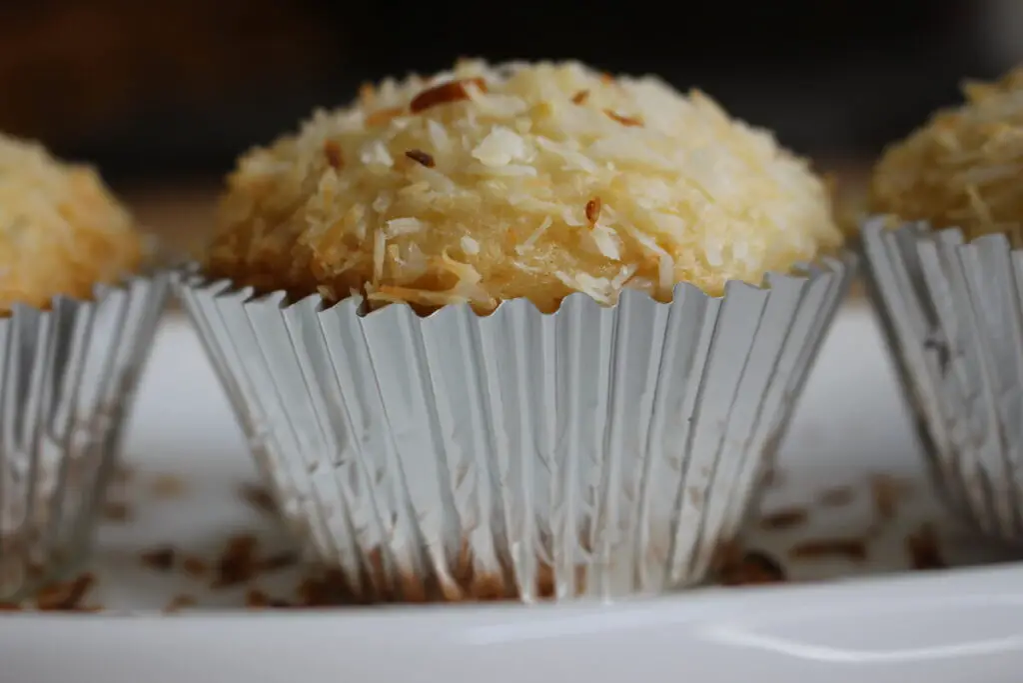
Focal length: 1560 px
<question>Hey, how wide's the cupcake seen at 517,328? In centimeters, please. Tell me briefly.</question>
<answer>Close to 6.4 cm.</answer>
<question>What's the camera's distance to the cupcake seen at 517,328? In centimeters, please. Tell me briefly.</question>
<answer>Depth: 14.9 cm.</answer>
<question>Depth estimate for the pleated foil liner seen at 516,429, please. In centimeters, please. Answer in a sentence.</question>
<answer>I'd say 15.5 cm.</answer>
